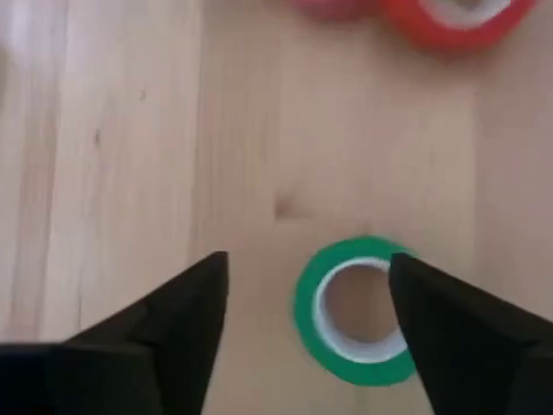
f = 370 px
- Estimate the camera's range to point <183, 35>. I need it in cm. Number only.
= 20.8
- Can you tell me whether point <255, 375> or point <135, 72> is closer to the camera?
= point <255, 375>
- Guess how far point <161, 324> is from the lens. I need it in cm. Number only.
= 6.5
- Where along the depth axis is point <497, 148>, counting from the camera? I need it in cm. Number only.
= 16.5
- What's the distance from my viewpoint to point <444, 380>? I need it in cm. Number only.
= 7.9
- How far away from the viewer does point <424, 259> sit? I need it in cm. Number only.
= 16.8
